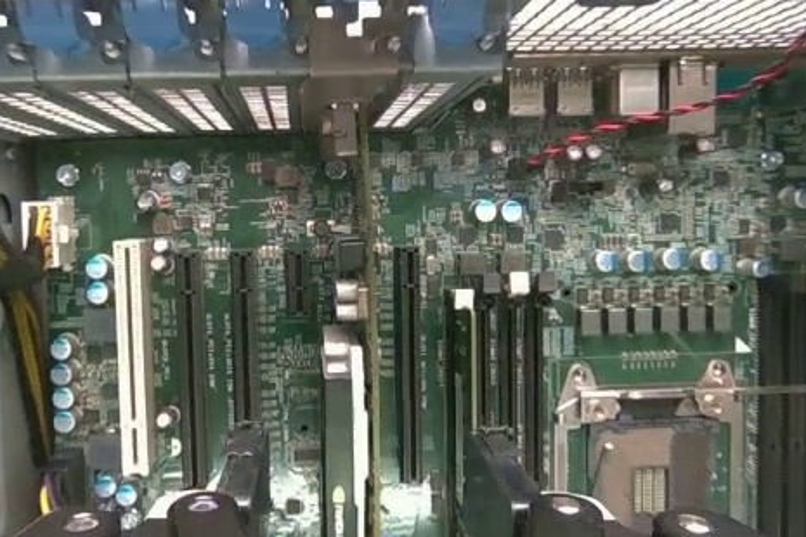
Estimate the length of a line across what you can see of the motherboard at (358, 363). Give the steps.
Real span: about 27.3 cm
Opposite edges: (55, 387), (760, 333)
Span in pixels = sqrt((760 - 55)^2 + (387 - 333)^2) = 707 px
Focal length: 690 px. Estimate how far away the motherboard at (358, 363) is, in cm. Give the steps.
Depth = focal length * real span / span in pixels = 690 * 27.3 / 707 = 26.6 cm
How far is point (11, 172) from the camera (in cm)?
24.3
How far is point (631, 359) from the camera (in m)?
0.26
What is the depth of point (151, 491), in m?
0.26
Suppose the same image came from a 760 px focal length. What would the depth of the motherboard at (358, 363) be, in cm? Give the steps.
Depth = focal length * real span / span in pixels = 760 * 27.3 / 707 = 29.3 cm
